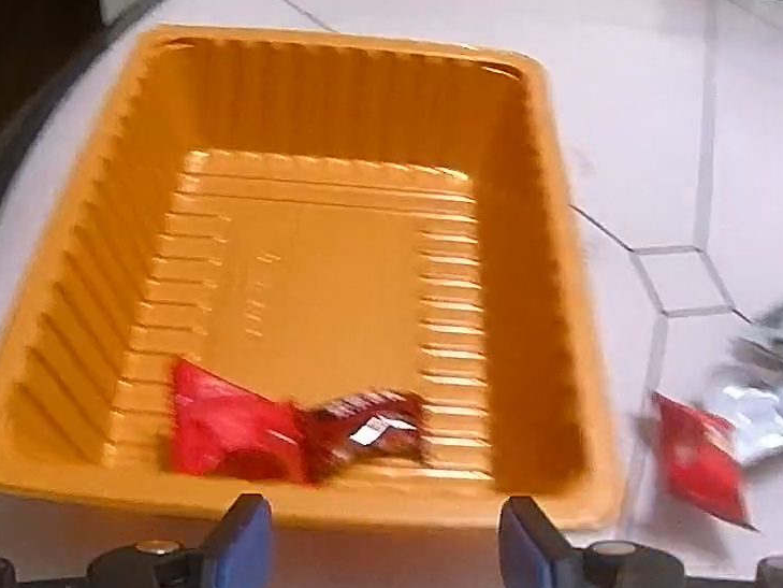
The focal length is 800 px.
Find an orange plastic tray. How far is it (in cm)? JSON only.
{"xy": [310, 216], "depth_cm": 40.9}
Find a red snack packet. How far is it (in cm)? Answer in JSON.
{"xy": [227, 430], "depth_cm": 27.7}
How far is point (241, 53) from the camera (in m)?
0.401
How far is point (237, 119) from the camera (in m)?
0.424
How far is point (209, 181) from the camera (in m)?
0.418
